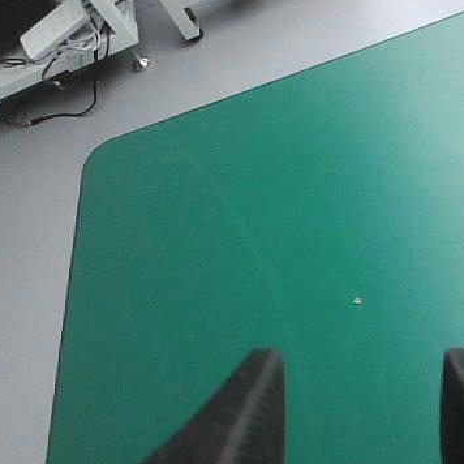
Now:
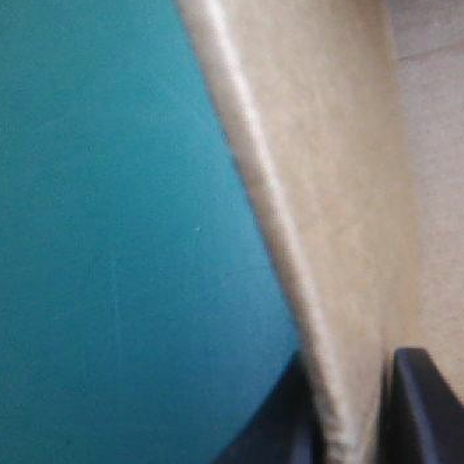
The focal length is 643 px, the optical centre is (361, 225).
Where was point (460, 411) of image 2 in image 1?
on the gripper
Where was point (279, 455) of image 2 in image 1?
on the gripper
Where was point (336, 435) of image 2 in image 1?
moved
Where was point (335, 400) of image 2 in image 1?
moved
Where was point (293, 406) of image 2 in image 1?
on the gripper
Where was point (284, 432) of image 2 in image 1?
on the gripper
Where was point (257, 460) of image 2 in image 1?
on the gripper
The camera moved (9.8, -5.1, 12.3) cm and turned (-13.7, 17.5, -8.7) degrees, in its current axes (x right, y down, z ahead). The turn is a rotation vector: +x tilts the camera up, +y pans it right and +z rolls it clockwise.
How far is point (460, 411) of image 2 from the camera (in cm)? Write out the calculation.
Match in image 1: it moves with the camera, so can't triangulate
Depth ≈ 9.3 cm
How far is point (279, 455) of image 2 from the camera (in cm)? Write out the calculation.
Match in image 1: it moves with the camera, so can't triangulate
Depth ≈ 8.1 cm
